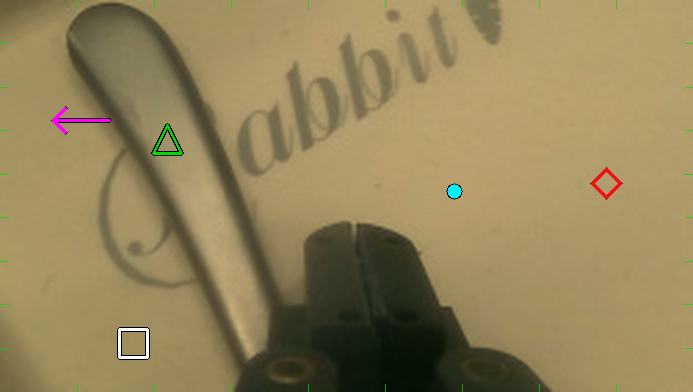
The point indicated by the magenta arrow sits eleven centimetres from the camera.
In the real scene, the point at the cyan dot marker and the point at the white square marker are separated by seven centimetres, point to point.
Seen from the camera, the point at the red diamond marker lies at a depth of fourteen centimetres.
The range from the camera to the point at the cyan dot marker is thirteen centimetres.
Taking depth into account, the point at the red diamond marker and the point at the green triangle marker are nine centimetres apart.
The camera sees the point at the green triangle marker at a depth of eleven centimetres.
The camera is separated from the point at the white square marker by ten centimetres.
